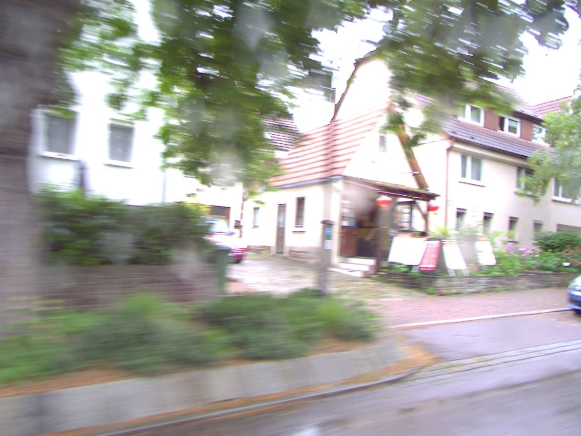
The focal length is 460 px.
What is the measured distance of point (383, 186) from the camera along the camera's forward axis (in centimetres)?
1514

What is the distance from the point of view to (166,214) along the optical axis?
9125mm

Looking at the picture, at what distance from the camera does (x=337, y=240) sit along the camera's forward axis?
15974 mm

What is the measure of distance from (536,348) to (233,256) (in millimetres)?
9790

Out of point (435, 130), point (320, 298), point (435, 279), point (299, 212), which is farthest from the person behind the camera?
point (299, 212)

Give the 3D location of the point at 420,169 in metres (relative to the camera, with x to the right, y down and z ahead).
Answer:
(5.53, -1.97, 20.78)

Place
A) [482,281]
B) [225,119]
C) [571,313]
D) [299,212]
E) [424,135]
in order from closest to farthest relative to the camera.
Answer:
[225,119] → [424,135] → [571,313] → [482,281] → [299,212]

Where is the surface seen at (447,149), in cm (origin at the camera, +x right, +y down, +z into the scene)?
(651, -272, 2031)

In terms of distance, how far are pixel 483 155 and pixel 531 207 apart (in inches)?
173

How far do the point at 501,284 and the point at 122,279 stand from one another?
11715 millimetres

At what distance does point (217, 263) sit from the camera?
9593 millimetres

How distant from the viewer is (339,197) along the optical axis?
52.8 ft

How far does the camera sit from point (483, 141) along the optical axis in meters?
21.1

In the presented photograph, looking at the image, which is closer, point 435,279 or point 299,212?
point 435,279

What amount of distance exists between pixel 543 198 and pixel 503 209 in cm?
353

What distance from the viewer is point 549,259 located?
1768cm

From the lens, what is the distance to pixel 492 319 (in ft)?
30.3

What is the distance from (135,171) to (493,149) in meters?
16.3

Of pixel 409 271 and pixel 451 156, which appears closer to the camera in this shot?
pixel 409 271

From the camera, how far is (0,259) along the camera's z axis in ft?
13.1

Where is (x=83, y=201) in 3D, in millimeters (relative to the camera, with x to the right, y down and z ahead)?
(-3709, -288, 7970)

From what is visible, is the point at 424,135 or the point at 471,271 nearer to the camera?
the point at 424,135

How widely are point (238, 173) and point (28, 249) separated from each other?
245 inches
